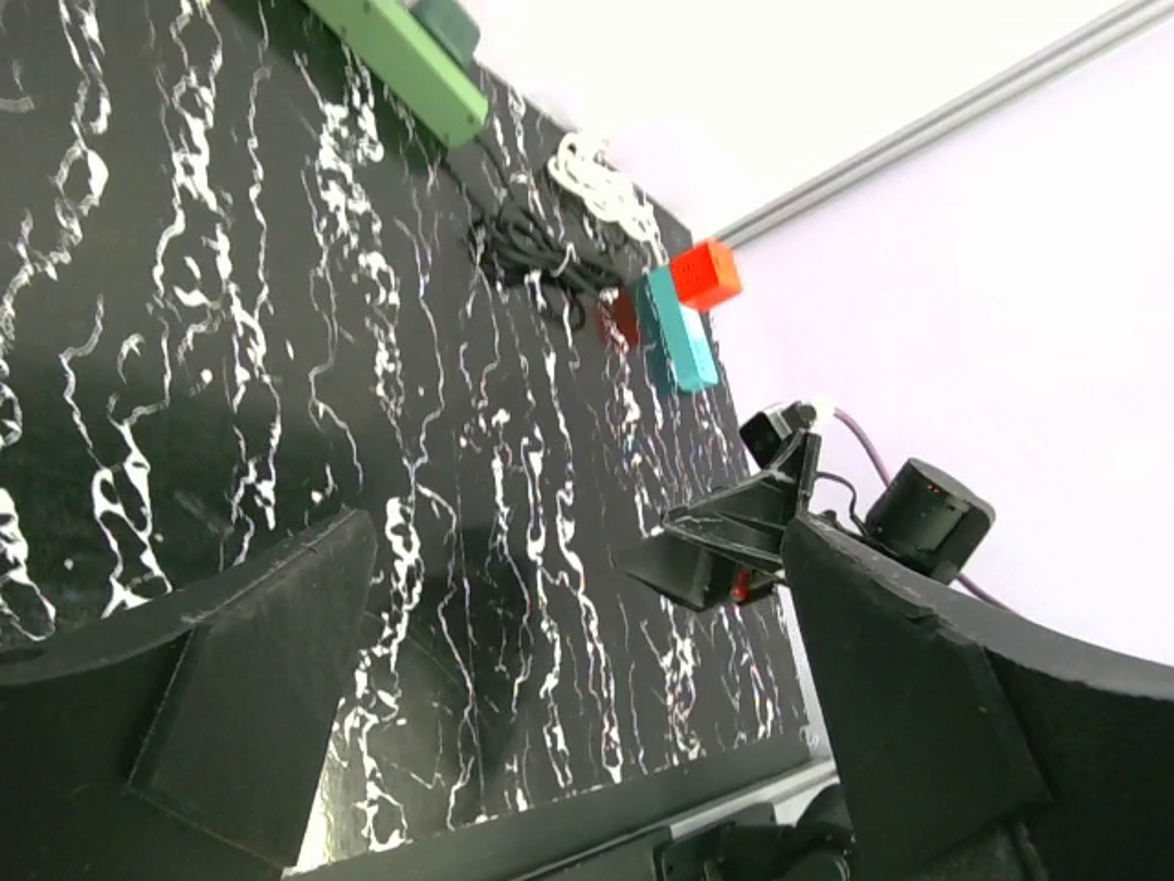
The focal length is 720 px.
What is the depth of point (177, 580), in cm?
34.8
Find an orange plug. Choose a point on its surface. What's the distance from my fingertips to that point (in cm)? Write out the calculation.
Where the fingertips would meet: at (580, 540), depth ≈ 14.9 cm
Orange plug: at (707, 279), depth ≈ 84.5 cm
Forward = object depth − fingertip depth = 84.5 − 14.9 = 69.6 cm
Right of the fingertips ≈ 14.1 cm
Down from the fingertips ≈ -21.7 cm
Straight-line distance = √(forward² + right² + down²) = √(69.6² + 14.1² + (-21.7)²) = 74.3 cm
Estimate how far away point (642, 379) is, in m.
0.792
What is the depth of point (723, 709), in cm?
69.9
